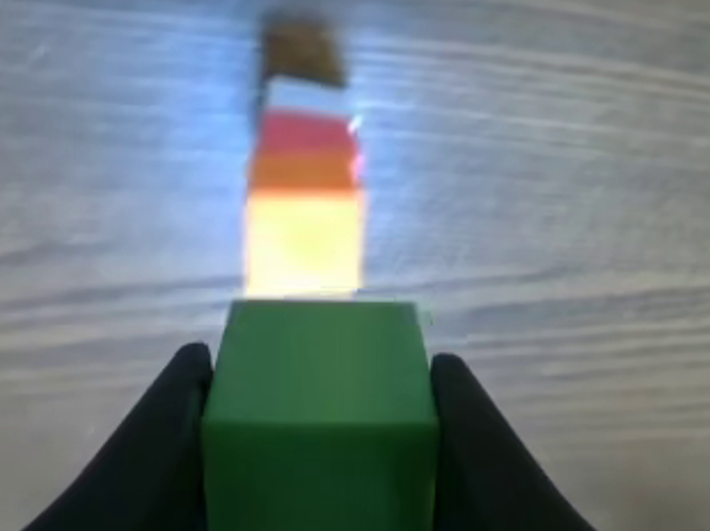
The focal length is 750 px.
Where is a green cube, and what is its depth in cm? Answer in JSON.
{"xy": [317, 415], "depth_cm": 7.8}
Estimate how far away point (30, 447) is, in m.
0.282
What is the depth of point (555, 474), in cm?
30.4
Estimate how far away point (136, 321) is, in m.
0.263
